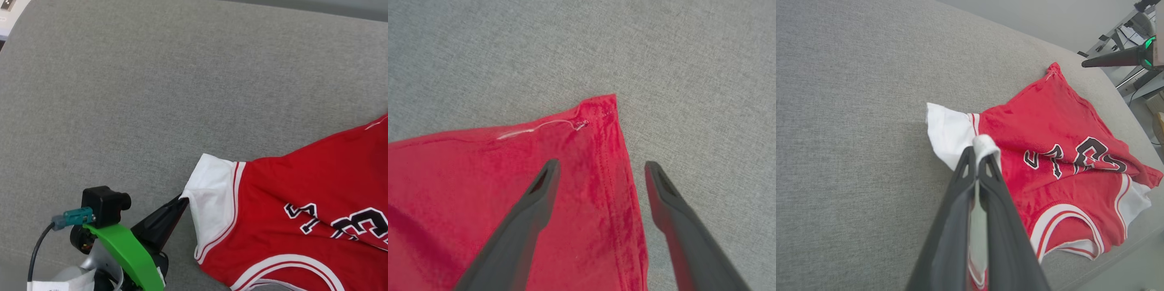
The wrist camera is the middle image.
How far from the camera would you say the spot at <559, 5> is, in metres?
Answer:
The camera is 0.169 metres from the spot at <559, 5>.
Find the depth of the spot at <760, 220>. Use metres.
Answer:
The camera is 0.168 metres from the spot at <760, 220>.
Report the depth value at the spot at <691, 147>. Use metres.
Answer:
I'd estimate 0.166 metres.
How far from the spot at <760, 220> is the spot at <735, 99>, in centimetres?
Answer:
Looks like 10.5 centimetres.
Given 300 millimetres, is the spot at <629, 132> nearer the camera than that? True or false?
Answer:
True
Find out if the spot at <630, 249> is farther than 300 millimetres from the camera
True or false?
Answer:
False
